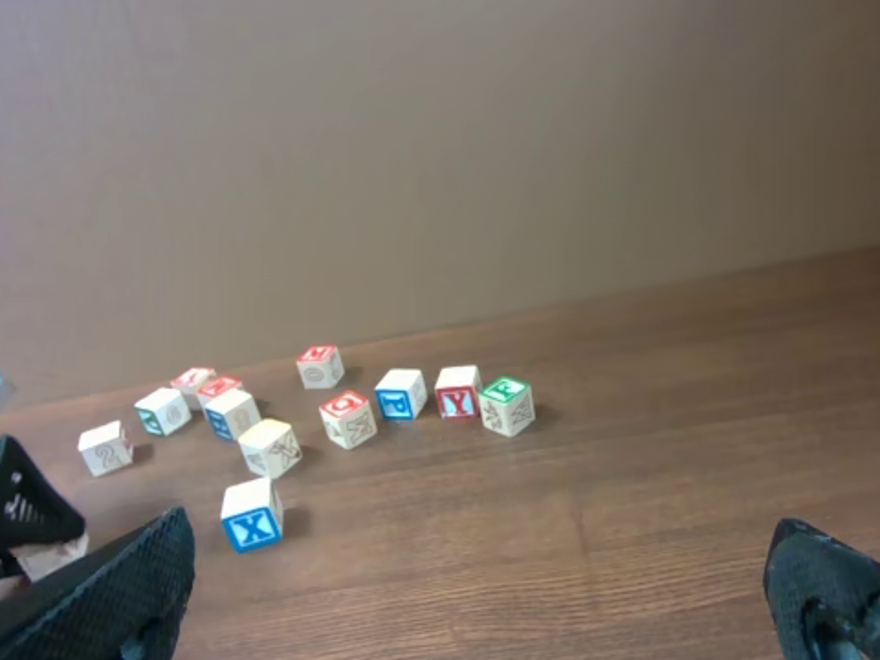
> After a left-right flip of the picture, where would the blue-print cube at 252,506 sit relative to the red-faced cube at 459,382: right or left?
Right.
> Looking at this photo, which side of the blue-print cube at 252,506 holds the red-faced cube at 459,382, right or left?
Right.
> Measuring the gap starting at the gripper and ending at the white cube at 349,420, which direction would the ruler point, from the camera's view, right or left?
Left.
